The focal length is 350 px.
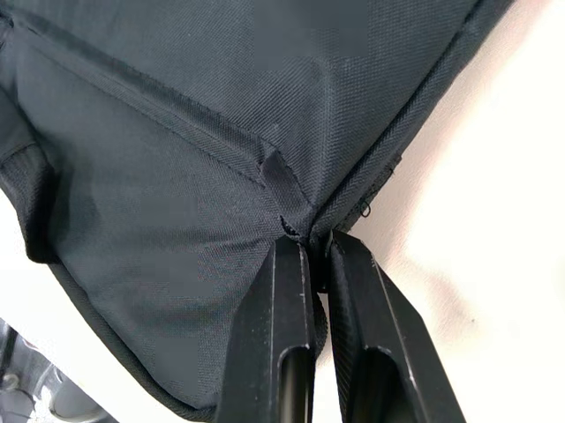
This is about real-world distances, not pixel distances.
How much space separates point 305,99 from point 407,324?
6.1 cm

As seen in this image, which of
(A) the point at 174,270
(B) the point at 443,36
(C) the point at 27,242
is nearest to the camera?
(B) the point at 443,36

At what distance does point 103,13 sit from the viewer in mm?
162

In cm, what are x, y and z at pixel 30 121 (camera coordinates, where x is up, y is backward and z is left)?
(5.3, -19.9, 14.8)

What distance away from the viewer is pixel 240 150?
0.104 m

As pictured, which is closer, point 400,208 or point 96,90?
point 400,208

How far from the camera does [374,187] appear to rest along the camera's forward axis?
4.00 inches

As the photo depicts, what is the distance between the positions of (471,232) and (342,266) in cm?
5.9

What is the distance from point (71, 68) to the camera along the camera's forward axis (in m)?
0.173

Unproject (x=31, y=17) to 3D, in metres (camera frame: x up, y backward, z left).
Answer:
(0.114, -0.199, 0.147)

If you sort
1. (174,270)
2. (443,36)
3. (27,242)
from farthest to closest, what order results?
(27,242), (174,270), (443,36)

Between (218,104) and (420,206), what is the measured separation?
2.95 inches

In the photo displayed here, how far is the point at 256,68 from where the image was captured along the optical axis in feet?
0.342

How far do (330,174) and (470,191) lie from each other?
5.3cm

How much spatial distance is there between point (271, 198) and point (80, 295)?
0.437 ft

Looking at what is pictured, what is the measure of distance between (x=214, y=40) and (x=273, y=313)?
97 millimetres

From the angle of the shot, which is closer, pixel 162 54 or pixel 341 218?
pixel 341 218

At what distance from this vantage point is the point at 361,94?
0.288 ft

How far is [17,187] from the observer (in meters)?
0.184

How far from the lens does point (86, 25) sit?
0.555ft

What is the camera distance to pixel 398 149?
9.6 centimetres

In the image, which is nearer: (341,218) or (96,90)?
(341,218)

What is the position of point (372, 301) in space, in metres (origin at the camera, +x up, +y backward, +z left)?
(-0.017, -0.066, -0.017)
